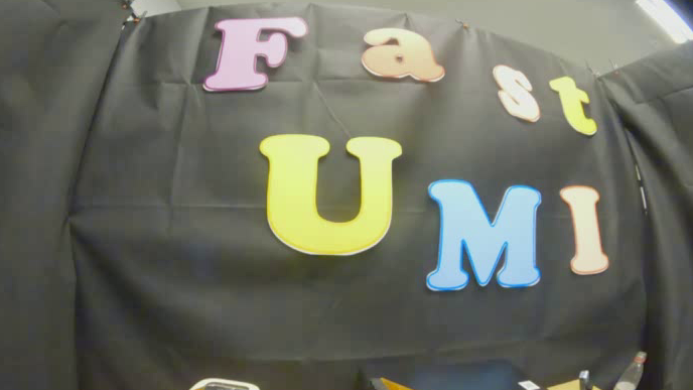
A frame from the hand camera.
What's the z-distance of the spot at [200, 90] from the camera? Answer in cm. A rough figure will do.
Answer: 81 centimetres
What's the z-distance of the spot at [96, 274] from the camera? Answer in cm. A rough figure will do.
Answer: 59 centimetres
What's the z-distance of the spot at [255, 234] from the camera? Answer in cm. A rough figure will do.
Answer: 72 centimetres
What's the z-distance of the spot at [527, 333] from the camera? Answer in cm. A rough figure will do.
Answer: 77 centimetres
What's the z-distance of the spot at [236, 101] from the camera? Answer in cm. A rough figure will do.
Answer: 82 centimetres
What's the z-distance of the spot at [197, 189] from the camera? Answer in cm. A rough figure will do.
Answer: 73 centimetres
